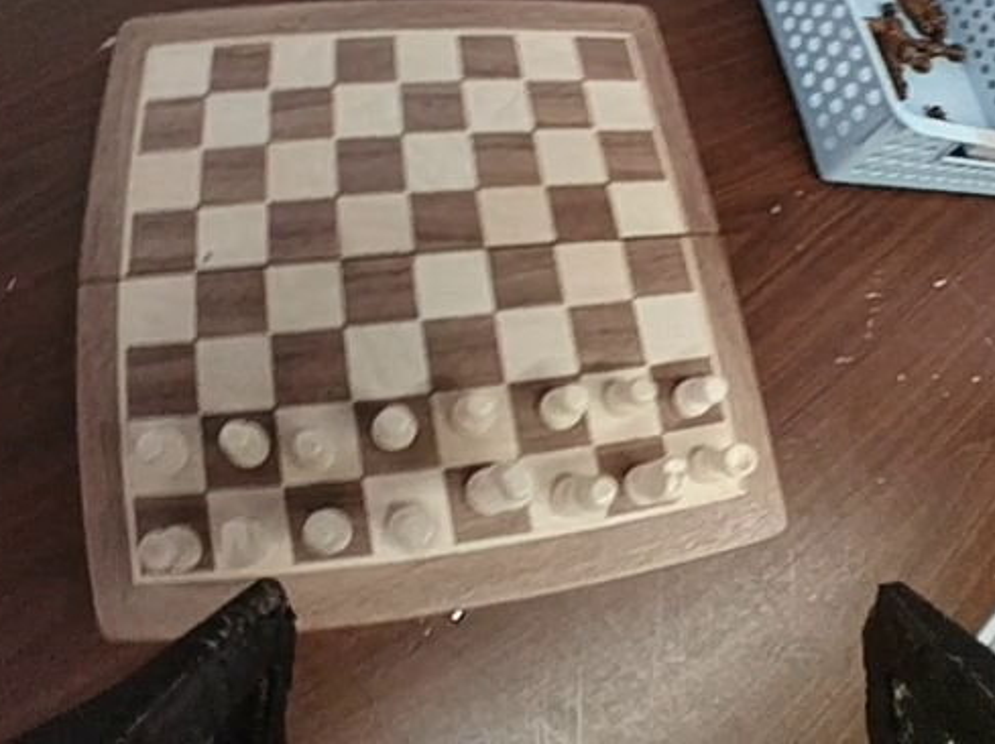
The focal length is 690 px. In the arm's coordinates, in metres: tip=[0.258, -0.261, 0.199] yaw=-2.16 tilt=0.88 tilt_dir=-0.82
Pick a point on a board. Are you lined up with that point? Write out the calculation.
Board: at (367, 206)
Where the gripper would land if lowered straight down: (466, 589)
Offset right in the image ≈ -0.052 m
Offset up in the image ≈ 0.152 m
Image right, in the arm's axes = (cos(yaw), sin(yaw)) = (cos(-2.16), sin(-2.16)) = (-0.556, -0.831)
Image up, in the arm's axes = (-sin(yaw), cos(yaw)) = (0.831, -0.556)
Move = offset right * image right + offset up * image up = -0.052 * (-0.556, -0.831) + 0.152 * (0.831, -0.556) = (0.155, -0.041) m
Goal = tip + move = (0.258, -0.261) + (0.155, -0.041) = (0.413, -0.302) m
Length of the move = sqrt(0.155^2 + (-0.041)^2) = 0.160 m
Lined up (within 0.02 m)? 0.160 >= 0.02, so no
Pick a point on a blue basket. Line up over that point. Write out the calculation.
Blue basket: at (861, 125)
Where the gripper would land if lowered straight down: (466, 589)
Offset right in the image ≈ 0.191 m
Offset up in the image ≈ 0.226 m
Image right, in the arm's axes = (cos(yaw), sin(yaw)) = (cos(-2.16), sin(-2.16)) = (-0.556, -0.831)
Image up, in the arm's axes = (-sin(yaw), cos(yaw)) = (0.831, -0.556)
Move = offset right * image right + offset up * image up = 0.191 * (-0.556, -0.831) + 0.226 * (0.831, -0.556) = (0.082, -0.284) m
Goal = tip + move = (0.258, -0.261) + (0.082, -0.284) = (0.340, -0.545) m
Length of the move = sqrt(0.082^2 + (-0.284)^2) = 0.296 m
Lined up before the move (within 0.02 m)? 0.296 >= 0.02, so no
